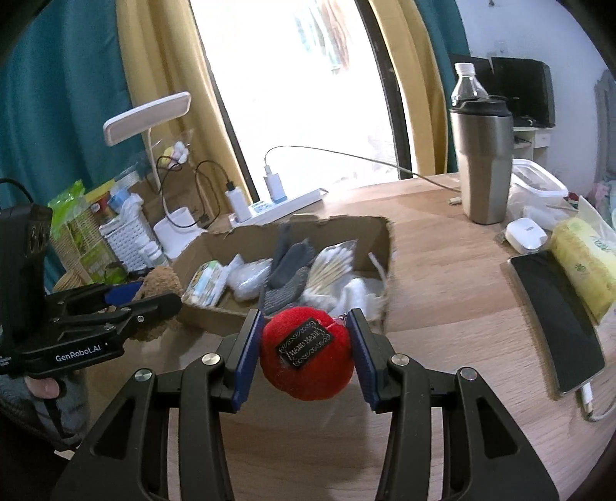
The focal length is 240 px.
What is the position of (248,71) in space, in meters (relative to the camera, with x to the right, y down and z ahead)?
(-0.430, -1.396, 1.417)

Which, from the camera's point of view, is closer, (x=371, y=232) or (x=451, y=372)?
(x=451, y=372)

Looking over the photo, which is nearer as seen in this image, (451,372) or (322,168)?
(451,372)

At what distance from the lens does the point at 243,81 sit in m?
1.481

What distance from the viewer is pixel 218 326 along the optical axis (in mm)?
219

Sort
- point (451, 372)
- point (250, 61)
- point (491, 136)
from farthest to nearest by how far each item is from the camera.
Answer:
point (250, 61) > point (491, 136) > point (451, 372)

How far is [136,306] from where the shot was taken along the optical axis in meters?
0.136

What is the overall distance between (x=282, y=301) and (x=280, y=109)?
1830 mm

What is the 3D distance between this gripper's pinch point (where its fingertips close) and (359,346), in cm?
4.3

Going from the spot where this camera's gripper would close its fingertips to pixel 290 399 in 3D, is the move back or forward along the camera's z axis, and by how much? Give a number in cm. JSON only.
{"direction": "forward", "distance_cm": 4.0}

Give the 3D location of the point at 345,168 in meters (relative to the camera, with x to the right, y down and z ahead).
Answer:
(0.364, -0.742, 2.008)

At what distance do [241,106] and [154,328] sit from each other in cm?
197.3

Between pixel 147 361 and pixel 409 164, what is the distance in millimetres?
1332

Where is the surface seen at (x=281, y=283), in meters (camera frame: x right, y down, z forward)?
(-0.021, 0.029, 0.215)

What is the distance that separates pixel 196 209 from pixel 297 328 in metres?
0.500

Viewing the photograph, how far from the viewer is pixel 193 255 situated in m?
0.309

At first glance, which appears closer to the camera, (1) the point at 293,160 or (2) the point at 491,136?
(2) the point at 491,136

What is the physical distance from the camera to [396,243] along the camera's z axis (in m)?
0.292

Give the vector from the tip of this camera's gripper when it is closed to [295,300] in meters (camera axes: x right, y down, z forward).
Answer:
(-0.008, 0.002, 0.054)

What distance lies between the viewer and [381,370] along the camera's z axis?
72 mm

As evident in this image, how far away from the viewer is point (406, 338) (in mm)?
183

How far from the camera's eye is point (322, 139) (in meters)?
1.737

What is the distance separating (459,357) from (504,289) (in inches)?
3.72

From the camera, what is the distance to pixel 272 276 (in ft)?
0.724

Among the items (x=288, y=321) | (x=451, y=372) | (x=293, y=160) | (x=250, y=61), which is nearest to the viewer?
(x=288, y=321)

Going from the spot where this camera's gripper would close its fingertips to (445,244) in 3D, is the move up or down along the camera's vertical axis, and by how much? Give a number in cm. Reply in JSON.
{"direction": "up", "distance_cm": 4.6}

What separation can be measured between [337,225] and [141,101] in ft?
2.029
